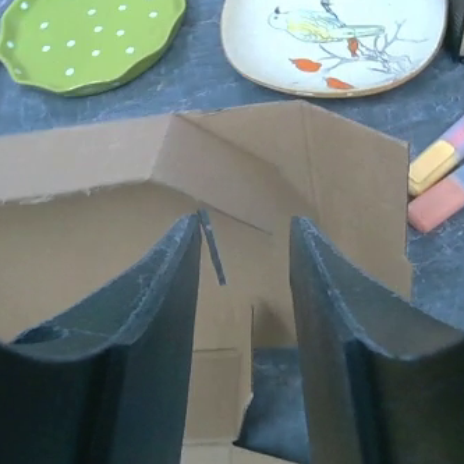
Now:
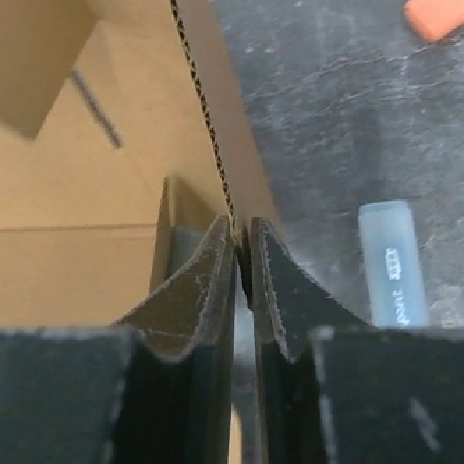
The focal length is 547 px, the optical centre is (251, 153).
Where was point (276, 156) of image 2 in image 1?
hidden
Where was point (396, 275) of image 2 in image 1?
hidden
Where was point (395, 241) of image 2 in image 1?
hidden
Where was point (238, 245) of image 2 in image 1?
on the gripper
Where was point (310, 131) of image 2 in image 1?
hidden
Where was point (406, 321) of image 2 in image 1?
hidden
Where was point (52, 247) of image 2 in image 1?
hidden
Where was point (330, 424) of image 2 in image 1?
on the gripper
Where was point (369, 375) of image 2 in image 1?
on the gripper
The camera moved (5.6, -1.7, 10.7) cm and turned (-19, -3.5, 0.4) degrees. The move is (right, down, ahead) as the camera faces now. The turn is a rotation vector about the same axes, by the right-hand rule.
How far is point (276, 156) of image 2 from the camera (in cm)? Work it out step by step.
Match in image 1: hidden, so can't triangulate
Estimated depth ≈ 26.7 cm
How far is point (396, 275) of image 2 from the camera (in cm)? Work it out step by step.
Match in image 1: hidden, so can't triangulate
Estimated depth ≈ 23.0 cm
